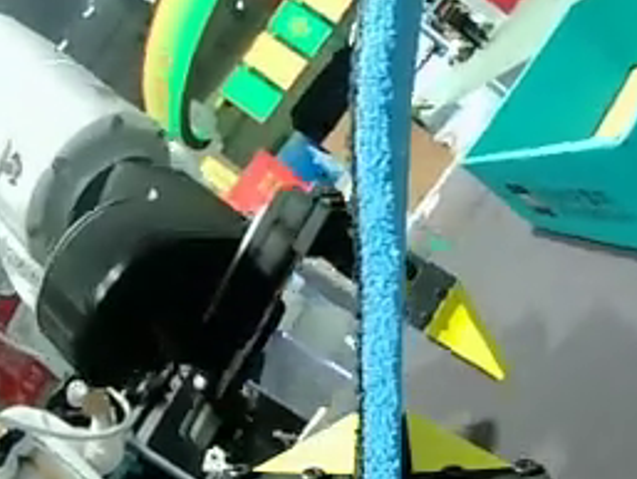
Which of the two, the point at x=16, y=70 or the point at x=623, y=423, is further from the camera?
The point at x=623, y=423
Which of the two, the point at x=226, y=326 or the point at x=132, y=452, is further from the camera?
The point at x=132, y=452
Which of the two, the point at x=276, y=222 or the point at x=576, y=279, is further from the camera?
The point at x=576, y=279
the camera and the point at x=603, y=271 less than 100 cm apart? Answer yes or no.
Yes
